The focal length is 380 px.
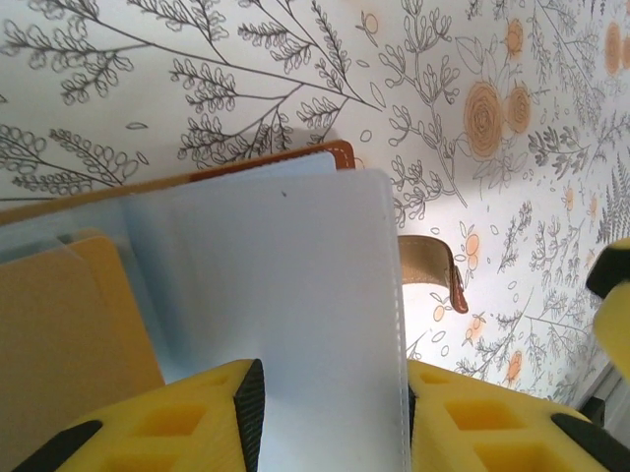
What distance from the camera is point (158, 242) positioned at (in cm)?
9.5

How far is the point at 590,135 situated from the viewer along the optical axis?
301 millimetres

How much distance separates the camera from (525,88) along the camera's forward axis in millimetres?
225

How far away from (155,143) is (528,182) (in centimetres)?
22.3

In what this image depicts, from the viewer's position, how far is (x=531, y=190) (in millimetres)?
243

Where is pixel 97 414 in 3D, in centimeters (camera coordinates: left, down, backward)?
(3.9, 3.1, -6.7)

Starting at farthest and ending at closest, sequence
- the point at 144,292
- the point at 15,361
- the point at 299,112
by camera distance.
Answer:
the point at 299,112 > the point at 144,292 > the point at 15,361

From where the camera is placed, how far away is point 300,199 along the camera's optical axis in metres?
0.076

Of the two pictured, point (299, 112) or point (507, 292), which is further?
point (507, 292)

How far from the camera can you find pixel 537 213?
25.2cm

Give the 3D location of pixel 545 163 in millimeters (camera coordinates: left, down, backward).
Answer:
(-151, -49, -253)

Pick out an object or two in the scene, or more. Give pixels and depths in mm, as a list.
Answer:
- orange card [69,334]: 76 mm

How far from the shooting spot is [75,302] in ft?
0.249

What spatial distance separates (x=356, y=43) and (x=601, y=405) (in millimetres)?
417

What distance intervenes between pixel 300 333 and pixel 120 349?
0.039 metres

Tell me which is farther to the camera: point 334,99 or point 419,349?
point 419,349

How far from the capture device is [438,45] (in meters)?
0.170
